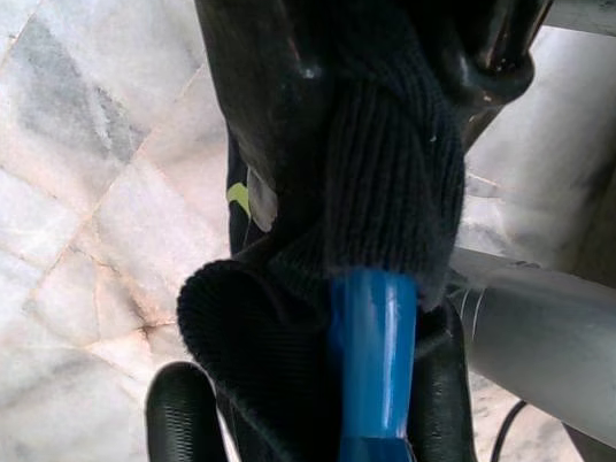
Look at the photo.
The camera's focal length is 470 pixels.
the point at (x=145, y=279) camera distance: 82.5 cm.
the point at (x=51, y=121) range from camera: 72.9 cm.
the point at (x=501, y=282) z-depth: 31.4 cm.
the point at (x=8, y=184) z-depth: 76.5 cm.
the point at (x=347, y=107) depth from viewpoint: 5.7 cm.
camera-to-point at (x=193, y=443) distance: 11.4 cm.
